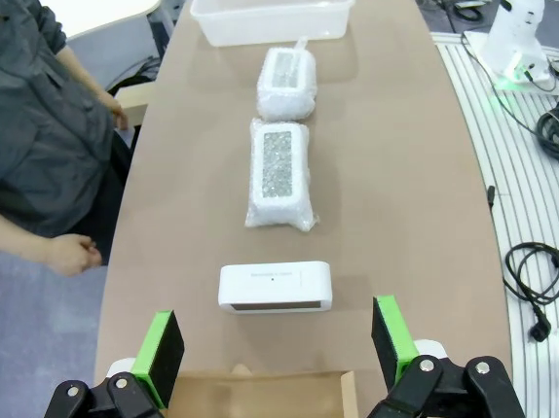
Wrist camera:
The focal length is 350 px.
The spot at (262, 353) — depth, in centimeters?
43.6 centimeters.
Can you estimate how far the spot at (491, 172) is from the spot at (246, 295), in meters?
0.578 meters.
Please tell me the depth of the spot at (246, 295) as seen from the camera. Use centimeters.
39.9 centimeters.
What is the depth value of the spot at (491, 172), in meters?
0.656 meters.
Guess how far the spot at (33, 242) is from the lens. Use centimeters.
54.9 centimeters.
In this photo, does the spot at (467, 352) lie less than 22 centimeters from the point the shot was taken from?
No.
